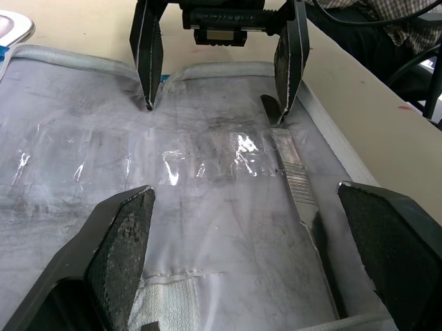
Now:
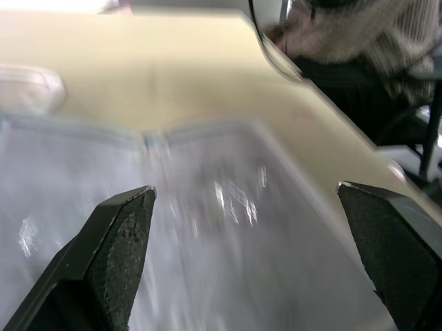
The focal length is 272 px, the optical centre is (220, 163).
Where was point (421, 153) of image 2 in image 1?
[423, 106]
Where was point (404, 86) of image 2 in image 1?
[410, 32]
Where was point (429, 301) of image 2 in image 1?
on the gripper
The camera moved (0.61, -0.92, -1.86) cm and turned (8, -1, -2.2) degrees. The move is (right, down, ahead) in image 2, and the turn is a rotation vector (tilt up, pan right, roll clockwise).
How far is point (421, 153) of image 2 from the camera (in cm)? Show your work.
In image 1: (423, 106)
Lens distortion: small
Corrected for the turn = (423, 106) rotated by (-8, 1, 2.2) degrees = (428, 152)
Parallax in x = 428 - 421 = 7 px, too small to triangulate
Depth by eye ≈ 82.5 cm
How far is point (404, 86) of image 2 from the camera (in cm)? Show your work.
In image 1: (410, 32)
Lens distortion: small
Corrected for the turn = (410, 32) rotated by (-8, 1, 2.2) degrees = (411, 82)
Parallax in x = 411 - 404 = 7 px, too small to triangulate
Depth by eye ≈ 81.2 cm
